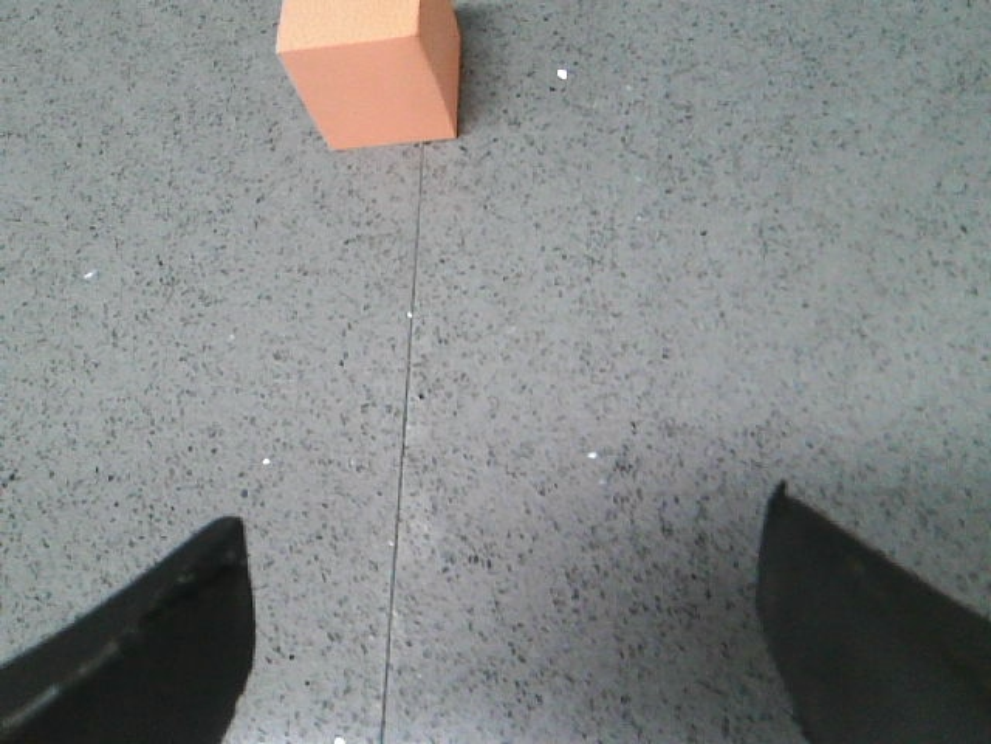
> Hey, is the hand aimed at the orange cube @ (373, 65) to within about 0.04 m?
no
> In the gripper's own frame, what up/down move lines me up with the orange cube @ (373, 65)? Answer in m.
0.071 up
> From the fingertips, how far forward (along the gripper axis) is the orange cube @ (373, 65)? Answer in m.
0.230
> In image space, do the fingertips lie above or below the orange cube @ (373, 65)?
below
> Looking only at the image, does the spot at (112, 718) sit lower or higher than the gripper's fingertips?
lower
